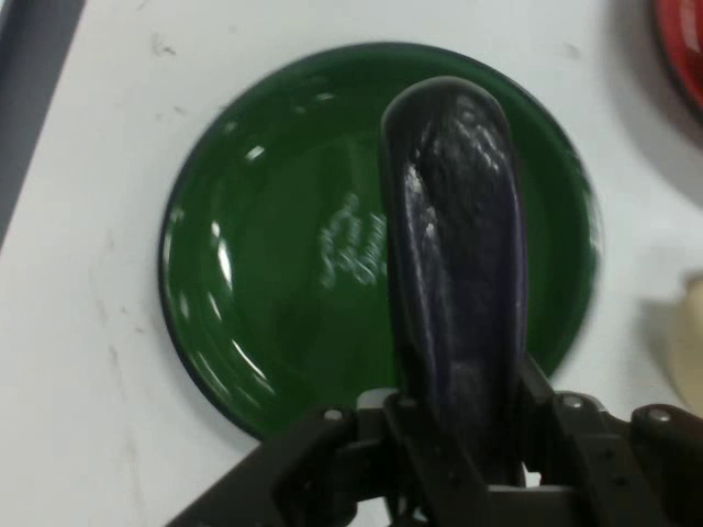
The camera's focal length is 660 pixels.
what depth is the spot at pixel (105,436) at
In centimeters, please. Roughly is fine. Just the number.
36
How far do you reckon the spot at pixel (365,79) is from the spot at pixel (169,76) in centimeters? Roughly is fine. Just the number.
12
Say how far the spot at pixel (598,99) is from the spot at pixel (642,213). In centimeters, please. Roughly is fine. Just the number.
7
What depth does the camera see the spot at pixel (265,269) at in centimeters? Roughly is fine. Just the number.
36
So how far away from us is the spot at pixel (598,99) in this picture in centimeters? Roughly is fine. Just the number.
36
Along the viewing direction, how far away is the spot at pixel (169,76) in centimeters? Roughly is fine. Just the number.
39
